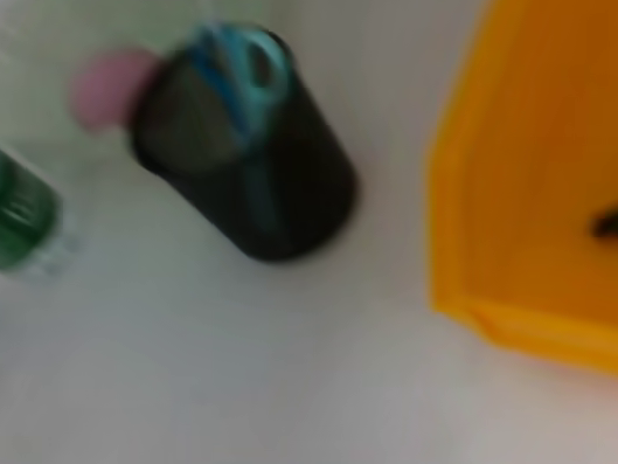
[request] From where the camera is, is the holder near (254, 161) the more distant one compared to the spot at pixel (304, 4)?
A. Yes
B. No
[reply] B
[request] Please report the distance between the lens and the spot at pixel (67, 154).
A. 83.3 centimeters
B. 48.1 centimeters
[reply] B
[request] camera to the spot at pixel (321, 247) distance pls
A. 37.8 centimeters
B. 23.1 centimeters
[reply] A
[request] What's the range from the camera to the spot at pixel (583, 240)?
A. 33.4 centimeters
B. 59.9 centimeters
C. 107.4 centimeters
D. 18.6 centimeters
[reply] A
